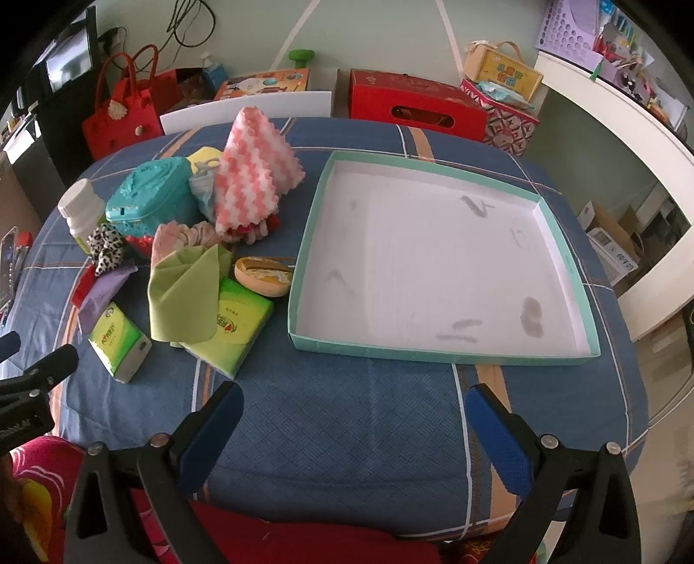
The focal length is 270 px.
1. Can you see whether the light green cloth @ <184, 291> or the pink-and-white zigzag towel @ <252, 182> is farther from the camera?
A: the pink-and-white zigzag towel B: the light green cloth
A
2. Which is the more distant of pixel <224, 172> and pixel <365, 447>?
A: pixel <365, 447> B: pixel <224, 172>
B
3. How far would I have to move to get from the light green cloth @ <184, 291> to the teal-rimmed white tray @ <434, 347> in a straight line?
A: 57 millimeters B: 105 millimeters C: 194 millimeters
C
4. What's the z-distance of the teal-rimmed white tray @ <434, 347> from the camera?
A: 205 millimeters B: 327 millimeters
A
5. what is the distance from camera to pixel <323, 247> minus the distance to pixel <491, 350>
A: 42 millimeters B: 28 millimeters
A
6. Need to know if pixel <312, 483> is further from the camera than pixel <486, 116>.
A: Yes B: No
B
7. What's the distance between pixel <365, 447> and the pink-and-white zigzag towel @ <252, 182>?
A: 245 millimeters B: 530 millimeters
A
